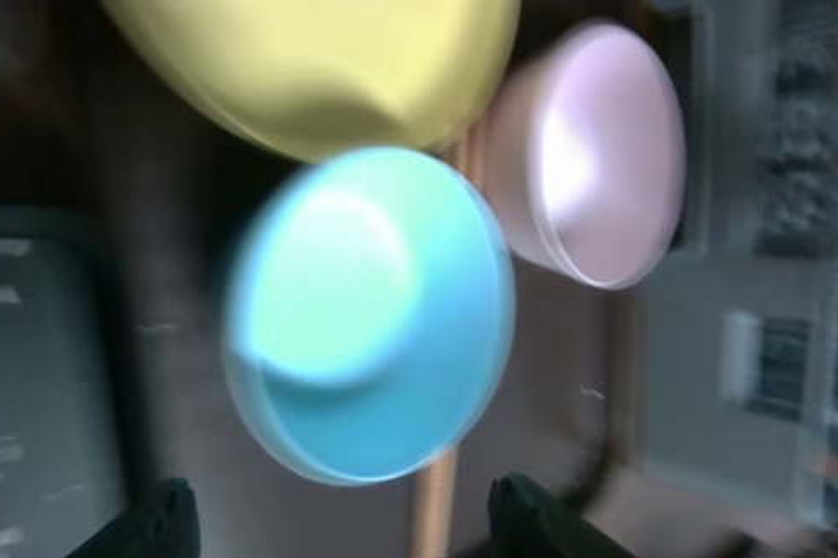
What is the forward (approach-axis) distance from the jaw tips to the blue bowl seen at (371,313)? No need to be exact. 15 cm
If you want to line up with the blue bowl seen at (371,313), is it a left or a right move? right
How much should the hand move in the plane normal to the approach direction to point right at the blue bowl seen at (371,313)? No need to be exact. right: 2 cm, then down: 4 cm
